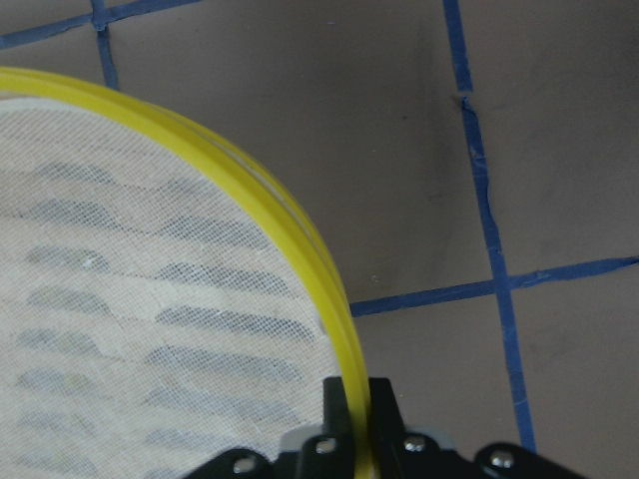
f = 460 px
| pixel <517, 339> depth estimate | 32 cm |
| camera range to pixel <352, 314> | 33 cm |
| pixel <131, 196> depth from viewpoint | 17 cm |
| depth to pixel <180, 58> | 33 cm |
